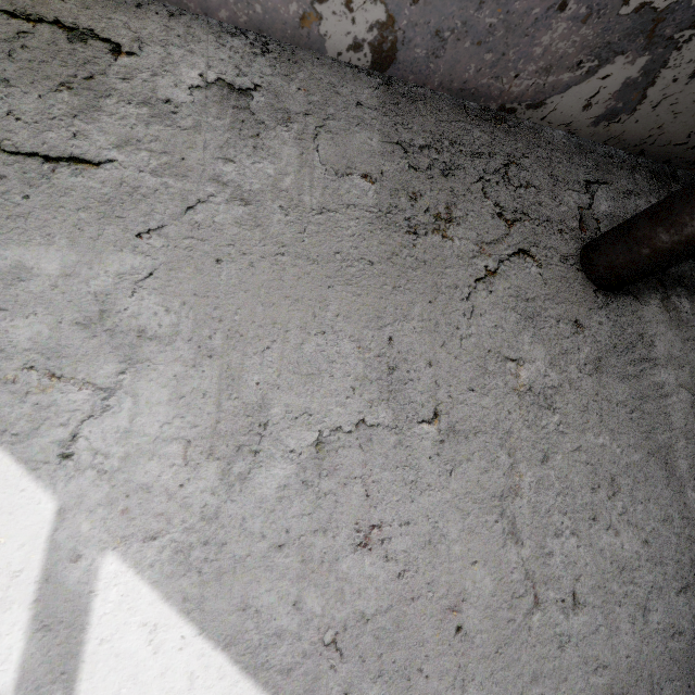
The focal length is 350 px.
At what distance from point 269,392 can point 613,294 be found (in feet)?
11.9

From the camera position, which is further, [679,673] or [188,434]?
[679,673]

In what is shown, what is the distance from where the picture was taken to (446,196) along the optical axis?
3340 mm

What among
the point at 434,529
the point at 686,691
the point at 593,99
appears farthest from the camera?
the point at 593,99

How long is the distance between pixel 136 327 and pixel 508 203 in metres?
3.55

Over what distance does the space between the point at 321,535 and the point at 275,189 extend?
8.59 feet

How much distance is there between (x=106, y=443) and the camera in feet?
6.81

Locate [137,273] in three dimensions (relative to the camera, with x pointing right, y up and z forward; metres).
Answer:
(-1.43, 0.51, 2.37)

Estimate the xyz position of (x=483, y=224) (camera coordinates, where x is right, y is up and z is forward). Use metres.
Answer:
(1.33, 1.20, 3.38)

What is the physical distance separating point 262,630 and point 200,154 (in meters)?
3.32

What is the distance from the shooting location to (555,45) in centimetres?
324

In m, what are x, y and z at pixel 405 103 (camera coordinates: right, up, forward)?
(0.59, 2.46, 3.51)

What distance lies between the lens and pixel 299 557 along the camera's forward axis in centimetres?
220

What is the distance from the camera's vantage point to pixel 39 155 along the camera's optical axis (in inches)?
94.2

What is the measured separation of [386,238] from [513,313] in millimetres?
1358

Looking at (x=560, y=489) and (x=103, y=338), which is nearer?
(x=103, y=338)

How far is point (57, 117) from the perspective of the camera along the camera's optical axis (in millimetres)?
2492

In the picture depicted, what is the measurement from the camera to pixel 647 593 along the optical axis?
2834mm

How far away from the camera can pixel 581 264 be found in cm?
360

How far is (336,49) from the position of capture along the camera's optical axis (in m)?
3.32

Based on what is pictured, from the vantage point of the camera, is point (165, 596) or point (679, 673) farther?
point (679, 673)

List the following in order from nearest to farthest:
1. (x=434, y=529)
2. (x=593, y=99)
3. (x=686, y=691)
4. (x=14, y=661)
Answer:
(x=14, y=661)
(x=434, y=529)
(x=686, y=691)
(x=593, y=99)

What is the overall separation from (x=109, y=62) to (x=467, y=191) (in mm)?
3205
